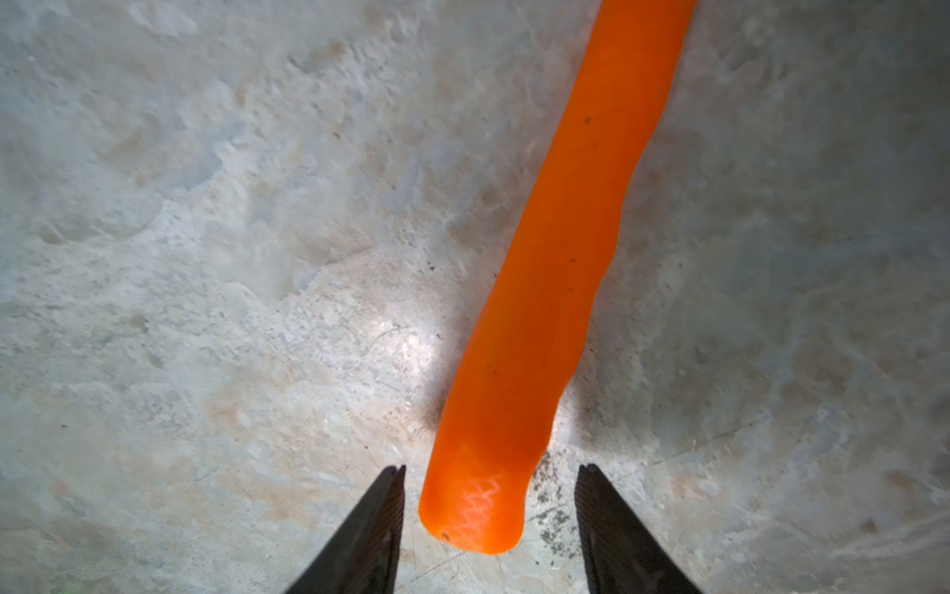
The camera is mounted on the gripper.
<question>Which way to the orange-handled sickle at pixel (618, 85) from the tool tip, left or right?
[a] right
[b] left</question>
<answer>[a] right</answer>
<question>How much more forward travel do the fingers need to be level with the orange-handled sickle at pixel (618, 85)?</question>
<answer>1.3 centimetres</answer>
